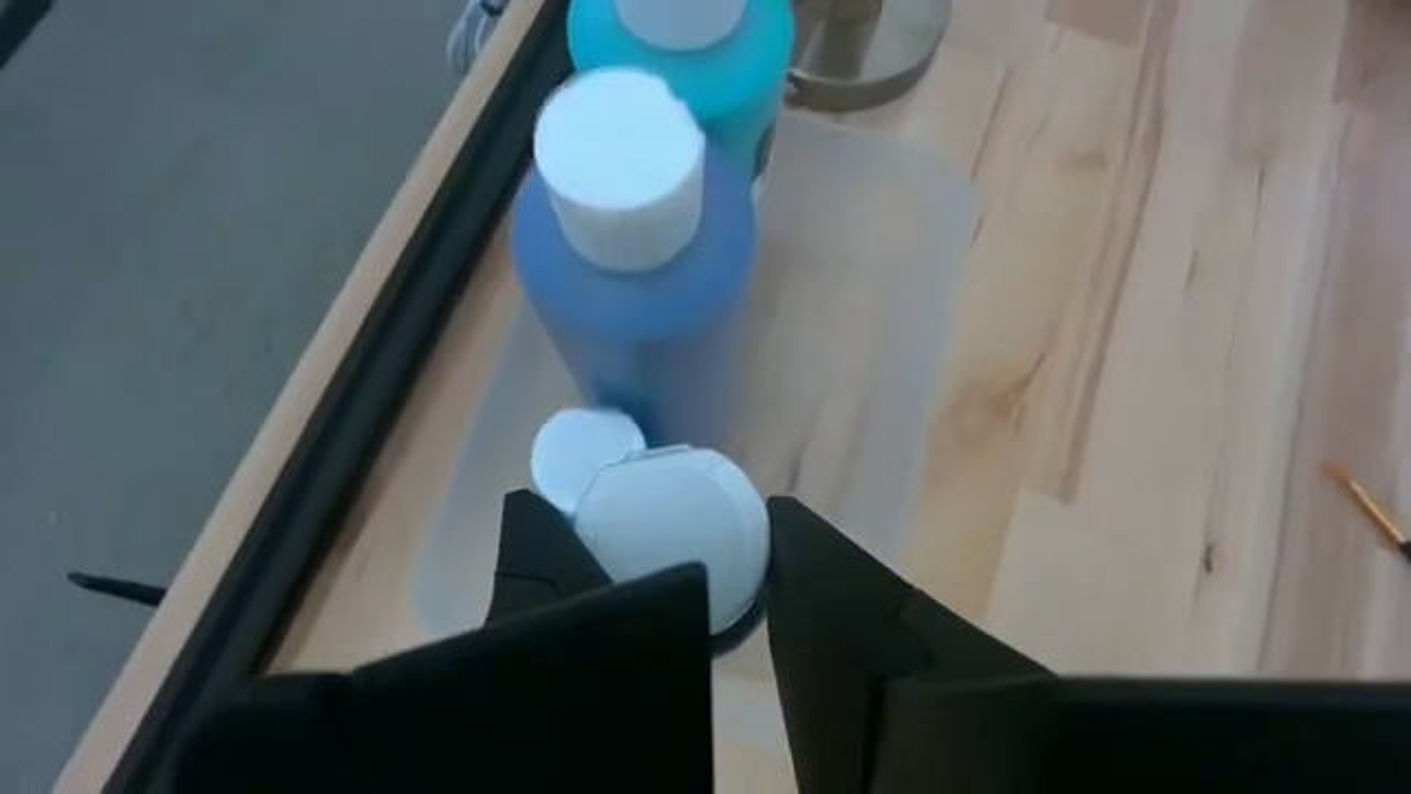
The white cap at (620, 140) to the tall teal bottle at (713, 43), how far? Roughly 46 millimeters.
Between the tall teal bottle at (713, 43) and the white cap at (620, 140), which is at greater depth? That's the tall teal bottle.
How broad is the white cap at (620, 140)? 25 millimeters
